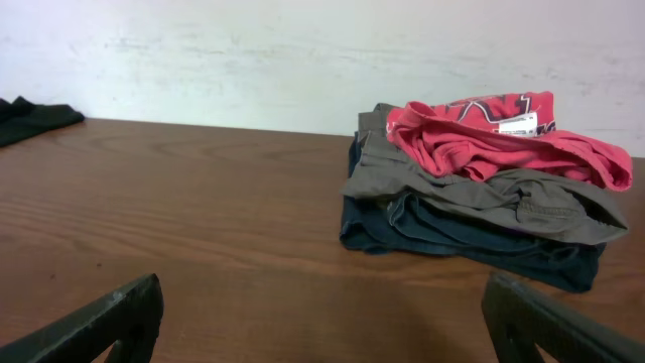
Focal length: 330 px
whats the distance to the grey-olive garment near (542, 205) from the gripper fingers
Answer:
About 0.277 m.
